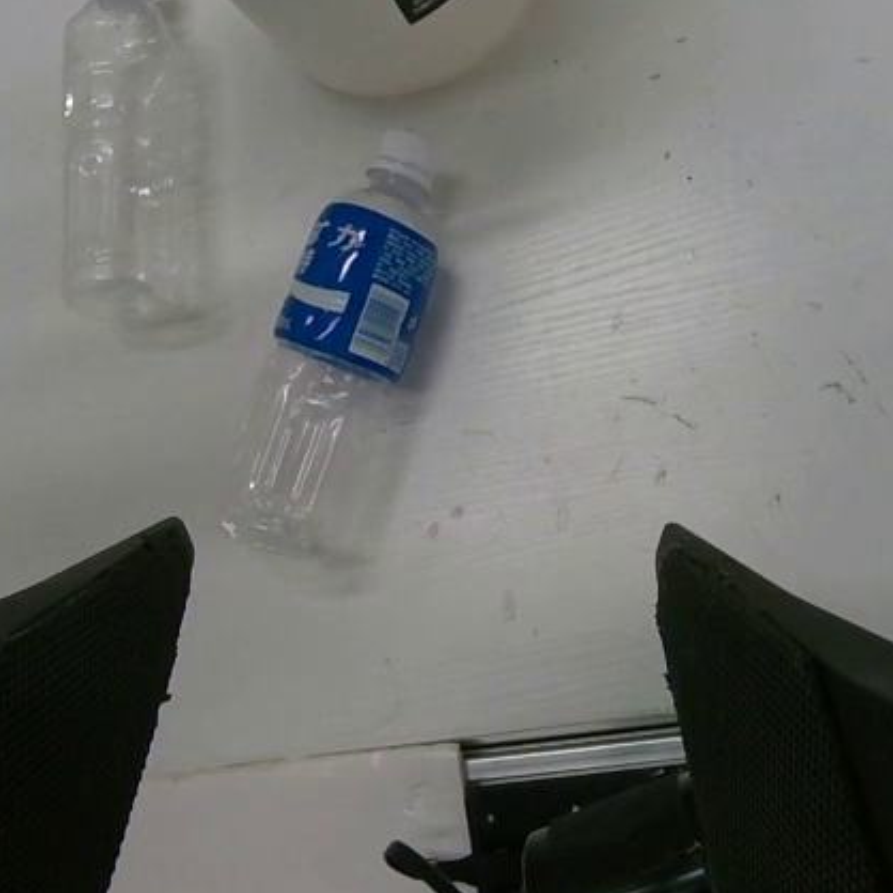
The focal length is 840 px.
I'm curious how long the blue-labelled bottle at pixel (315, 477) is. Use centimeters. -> 21.7cm.
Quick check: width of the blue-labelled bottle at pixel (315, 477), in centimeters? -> 6.2cm.
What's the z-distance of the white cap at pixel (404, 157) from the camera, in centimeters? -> 39.5cm.
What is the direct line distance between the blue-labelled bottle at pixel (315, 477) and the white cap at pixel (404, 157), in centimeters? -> 16.5cm.
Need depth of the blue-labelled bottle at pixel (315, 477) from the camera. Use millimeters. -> 434mm.
